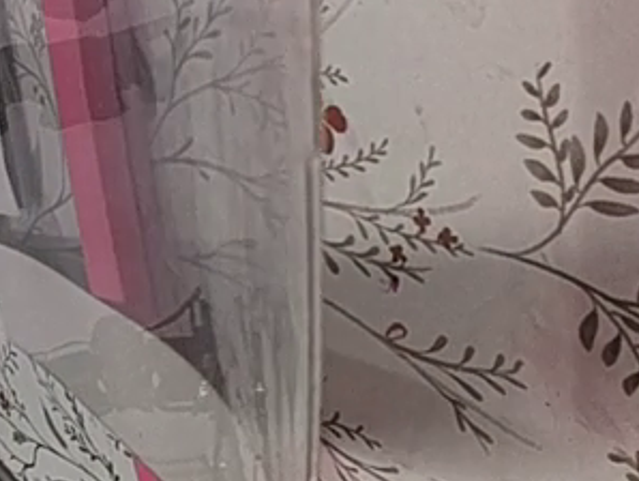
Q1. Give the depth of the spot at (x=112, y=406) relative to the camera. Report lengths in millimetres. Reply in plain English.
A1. Along the camera's viewing axis, the spot at (x=112, y=406) is 262 mm out.

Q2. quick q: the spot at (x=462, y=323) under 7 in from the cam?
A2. Yes

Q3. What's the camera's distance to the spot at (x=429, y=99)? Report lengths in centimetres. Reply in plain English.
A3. Measured from the camera, the spot at (x=429, y=99) is 12.8 cm away.

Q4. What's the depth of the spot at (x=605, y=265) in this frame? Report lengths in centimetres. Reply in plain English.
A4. The spot at (x=605, y=265) has a depth from the camera of 11.2 cm.

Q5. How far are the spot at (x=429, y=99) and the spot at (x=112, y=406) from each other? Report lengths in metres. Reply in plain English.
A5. Straight-line distance, the spot at (x=429, y=99) to the spot at (x=112, y=406): 0.187 m.

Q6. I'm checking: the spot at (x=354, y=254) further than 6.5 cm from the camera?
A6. Yes

